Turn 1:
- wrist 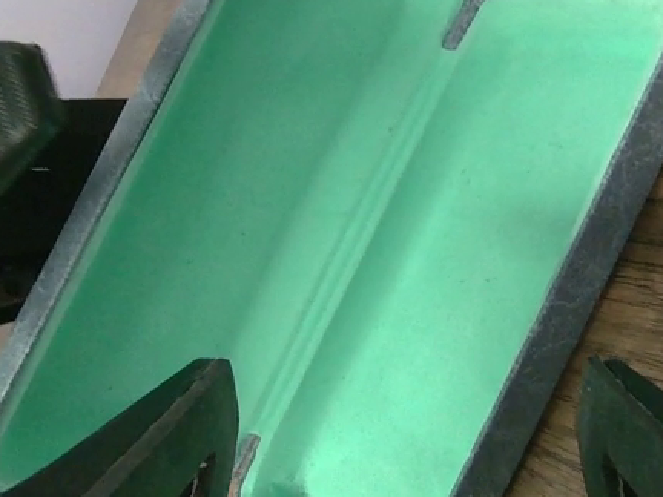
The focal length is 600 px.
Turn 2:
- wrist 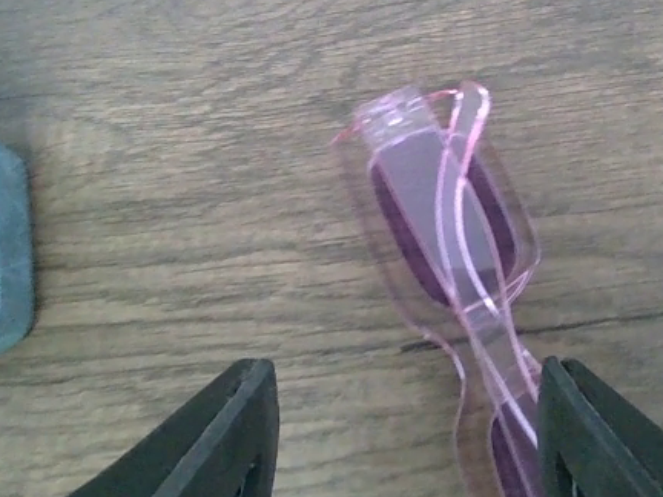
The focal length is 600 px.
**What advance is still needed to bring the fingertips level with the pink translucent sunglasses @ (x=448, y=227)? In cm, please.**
about 7.6 centimetres

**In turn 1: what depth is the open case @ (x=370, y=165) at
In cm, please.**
about 17.0 centimetres

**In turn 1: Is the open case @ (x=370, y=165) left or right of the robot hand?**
left

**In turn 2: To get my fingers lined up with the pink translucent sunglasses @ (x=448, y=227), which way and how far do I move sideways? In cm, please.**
1.2 centimetres to the right

